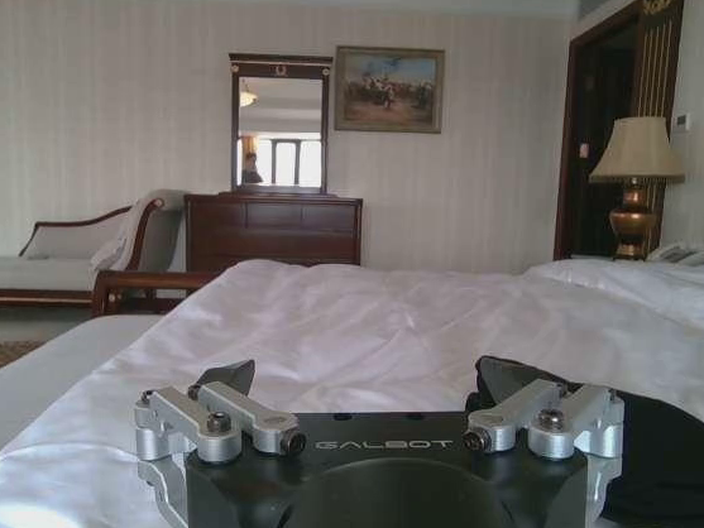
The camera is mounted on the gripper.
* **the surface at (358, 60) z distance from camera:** 12.0 ft
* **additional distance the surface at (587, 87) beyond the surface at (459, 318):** 8.5 ft
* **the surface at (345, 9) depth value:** 11.8 ft
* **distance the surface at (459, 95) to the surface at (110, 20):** 8.5 ft
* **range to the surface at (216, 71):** 11.8 ft
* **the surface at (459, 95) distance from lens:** 12.3 ft
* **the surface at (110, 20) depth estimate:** 11.4 ft
